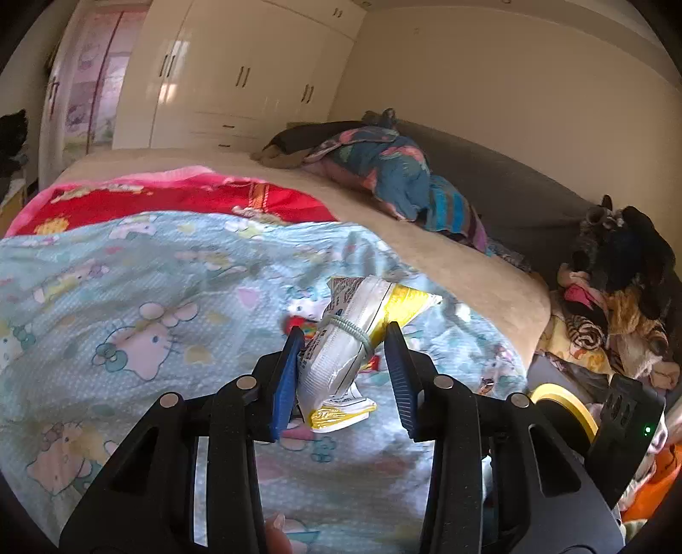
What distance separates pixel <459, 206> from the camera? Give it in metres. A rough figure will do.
1.16 metres
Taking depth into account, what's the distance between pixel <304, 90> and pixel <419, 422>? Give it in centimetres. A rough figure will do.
317 centimetres
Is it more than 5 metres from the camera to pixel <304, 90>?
no
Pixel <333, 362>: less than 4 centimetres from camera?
no
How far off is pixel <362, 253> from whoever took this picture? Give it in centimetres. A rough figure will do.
58 centimetres
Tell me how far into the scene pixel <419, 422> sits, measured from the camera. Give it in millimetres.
63 millimetres
